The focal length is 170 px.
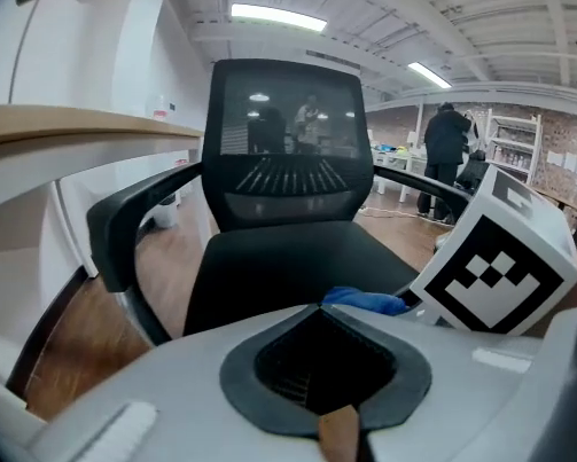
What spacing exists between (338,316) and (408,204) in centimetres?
304.3

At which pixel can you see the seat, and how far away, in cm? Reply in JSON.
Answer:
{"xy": [291, 259], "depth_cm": 41.4}

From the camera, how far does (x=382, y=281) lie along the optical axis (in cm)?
33.7

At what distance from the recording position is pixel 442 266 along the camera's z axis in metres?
0.065

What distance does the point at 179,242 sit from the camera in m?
1.364

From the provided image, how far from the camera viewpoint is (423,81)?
2817 millimetres

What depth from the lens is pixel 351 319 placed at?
0.084 meters

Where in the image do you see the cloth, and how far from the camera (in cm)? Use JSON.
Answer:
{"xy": [367, 300], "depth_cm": 17.6}

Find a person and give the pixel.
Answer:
(450, 150)

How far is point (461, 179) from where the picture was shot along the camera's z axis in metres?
1.565

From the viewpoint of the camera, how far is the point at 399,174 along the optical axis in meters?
0.386

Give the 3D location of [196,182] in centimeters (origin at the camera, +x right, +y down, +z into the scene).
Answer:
(-43.8, -22.3, 77.4)

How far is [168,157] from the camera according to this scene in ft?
5.977

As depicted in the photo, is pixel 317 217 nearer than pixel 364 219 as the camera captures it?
Yes

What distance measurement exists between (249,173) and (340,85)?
17.00 inches

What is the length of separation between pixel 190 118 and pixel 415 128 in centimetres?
595.4

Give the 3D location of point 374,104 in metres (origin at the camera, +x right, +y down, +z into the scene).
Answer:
(2.753, -4.267, 4.526)

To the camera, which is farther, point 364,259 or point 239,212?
point 239,212

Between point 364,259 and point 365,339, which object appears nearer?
point 365,339

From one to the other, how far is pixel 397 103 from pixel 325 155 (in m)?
6.103
